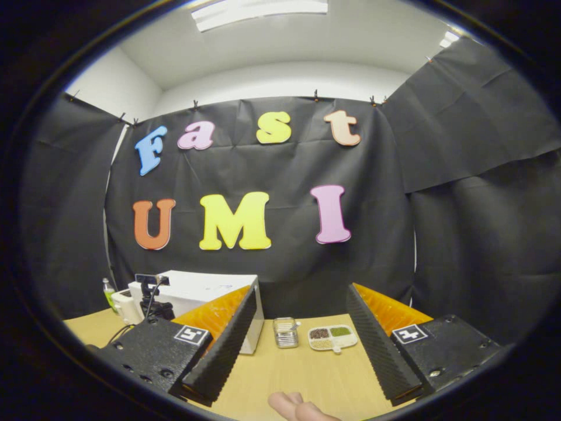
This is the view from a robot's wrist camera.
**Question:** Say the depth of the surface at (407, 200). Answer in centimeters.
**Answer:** It's roughly 84.0 centimeters from the lens.

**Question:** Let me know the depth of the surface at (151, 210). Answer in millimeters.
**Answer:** 865 millimeters, roughly.

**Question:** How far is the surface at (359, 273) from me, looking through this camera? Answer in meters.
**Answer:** It's about 0.826 meters away.

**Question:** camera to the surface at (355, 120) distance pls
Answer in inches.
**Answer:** The camera is 37.0 inches from the surface at (355, 120).

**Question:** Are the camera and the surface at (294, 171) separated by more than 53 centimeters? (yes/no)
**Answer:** Yes.

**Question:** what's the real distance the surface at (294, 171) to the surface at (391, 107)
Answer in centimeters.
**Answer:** About 77.7 centimeters apart.

